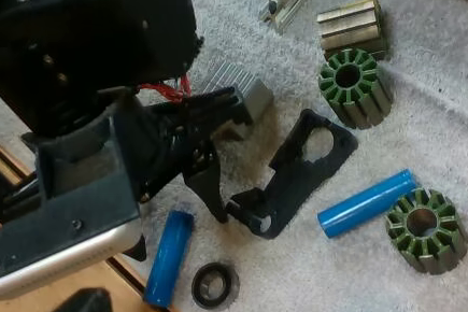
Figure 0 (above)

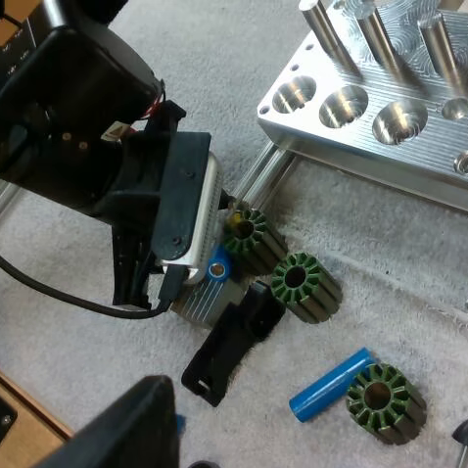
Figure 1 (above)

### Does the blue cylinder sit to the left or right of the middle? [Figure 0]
right

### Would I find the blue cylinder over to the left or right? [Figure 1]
right

